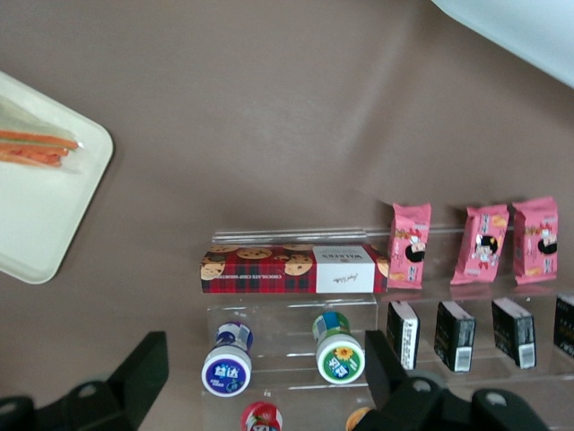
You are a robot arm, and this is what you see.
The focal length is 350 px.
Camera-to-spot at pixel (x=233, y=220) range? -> roughly 532 millimetres
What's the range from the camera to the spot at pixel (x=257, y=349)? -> roughly 521 millimetres
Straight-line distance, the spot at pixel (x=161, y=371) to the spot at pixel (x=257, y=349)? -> roughly 409 millimetres
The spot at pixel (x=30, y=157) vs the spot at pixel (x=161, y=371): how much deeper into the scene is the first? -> roughly 351 millimetres
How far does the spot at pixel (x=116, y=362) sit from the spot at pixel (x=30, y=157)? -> roughly 341 millimetres
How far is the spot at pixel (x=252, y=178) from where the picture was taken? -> roughly 523 millimetres
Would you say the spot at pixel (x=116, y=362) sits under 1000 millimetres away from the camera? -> yep
